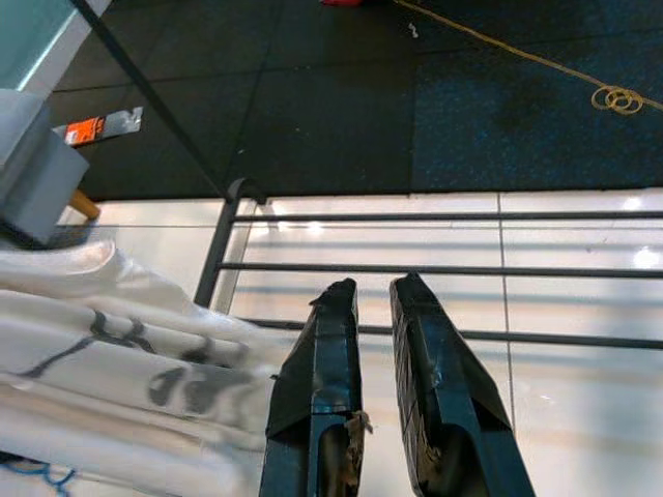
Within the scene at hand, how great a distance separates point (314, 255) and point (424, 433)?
2.688 feet

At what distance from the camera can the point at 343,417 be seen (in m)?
0.064

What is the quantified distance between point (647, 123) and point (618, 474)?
0.667m

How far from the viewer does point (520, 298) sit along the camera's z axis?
745 mm

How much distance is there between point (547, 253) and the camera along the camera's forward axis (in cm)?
77.6

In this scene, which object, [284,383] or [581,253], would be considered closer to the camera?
[284,383]

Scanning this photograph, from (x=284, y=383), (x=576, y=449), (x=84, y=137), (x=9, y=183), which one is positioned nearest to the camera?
(x=284, y=383)

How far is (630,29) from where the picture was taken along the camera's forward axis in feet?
3.176

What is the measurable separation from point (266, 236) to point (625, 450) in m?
0.735

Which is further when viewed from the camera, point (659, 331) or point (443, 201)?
point (443, 201)

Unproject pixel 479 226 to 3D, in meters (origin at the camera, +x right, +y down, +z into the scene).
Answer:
(0.294, -0.036, 0.832)

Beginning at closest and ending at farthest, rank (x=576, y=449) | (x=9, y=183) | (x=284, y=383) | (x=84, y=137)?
(x=284, y=383), (x=576, y=449), (x=9, y=183), (x=84, y=137)

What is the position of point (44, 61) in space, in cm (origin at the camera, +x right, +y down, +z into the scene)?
(-93.5, -59.3, 134.5)

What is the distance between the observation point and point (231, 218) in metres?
0.817

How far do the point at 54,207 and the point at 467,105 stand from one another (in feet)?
3.123

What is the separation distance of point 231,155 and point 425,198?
50.5 centimetres

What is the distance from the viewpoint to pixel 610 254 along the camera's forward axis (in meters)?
0.750

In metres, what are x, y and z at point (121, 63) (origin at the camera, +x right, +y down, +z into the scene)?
(-0.289, -0.248, 0.569)

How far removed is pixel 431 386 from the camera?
0.217ft

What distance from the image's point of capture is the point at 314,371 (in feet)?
0.228

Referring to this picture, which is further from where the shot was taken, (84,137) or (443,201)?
(84,137)

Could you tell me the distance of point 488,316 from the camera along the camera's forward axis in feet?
2.432

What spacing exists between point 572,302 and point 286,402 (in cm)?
78.6
